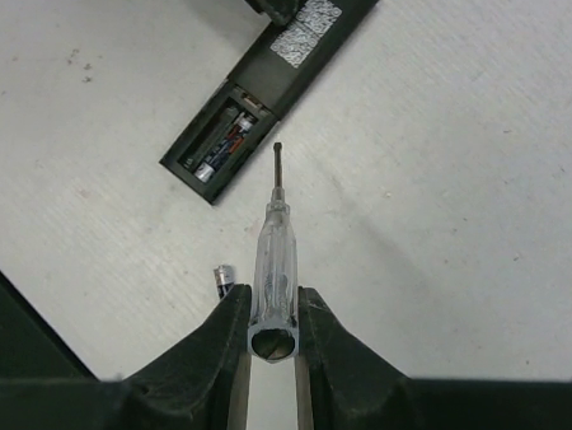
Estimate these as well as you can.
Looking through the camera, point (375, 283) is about 11 inches away.
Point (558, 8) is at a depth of 11 inches.
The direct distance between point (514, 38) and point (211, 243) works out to 8 inches.
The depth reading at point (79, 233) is 11 inches.
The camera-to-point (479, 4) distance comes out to 11 inches.
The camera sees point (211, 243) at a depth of 11 inches.
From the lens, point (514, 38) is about 11 inches away.
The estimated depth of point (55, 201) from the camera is 11 inches.
